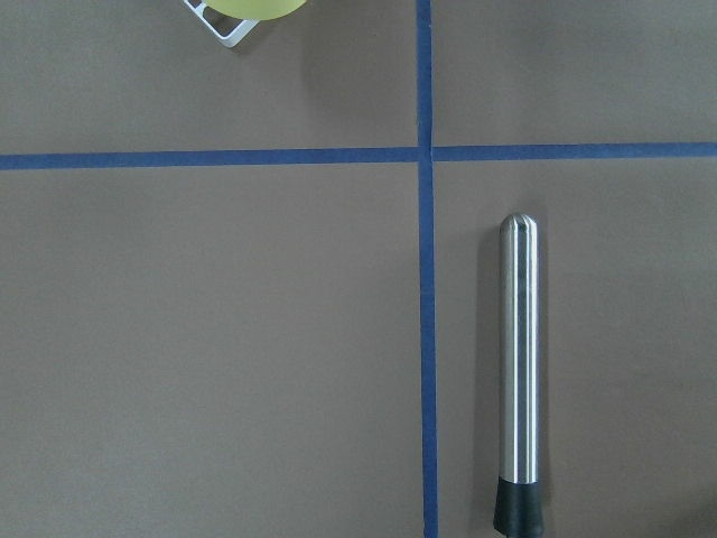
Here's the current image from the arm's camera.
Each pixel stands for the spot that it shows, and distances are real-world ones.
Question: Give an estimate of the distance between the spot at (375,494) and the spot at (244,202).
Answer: 217 millimeters

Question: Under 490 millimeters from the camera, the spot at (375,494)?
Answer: yes

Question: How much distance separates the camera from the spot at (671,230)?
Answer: 350 millimeters

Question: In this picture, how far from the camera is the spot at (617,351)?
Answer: 353 millimeters

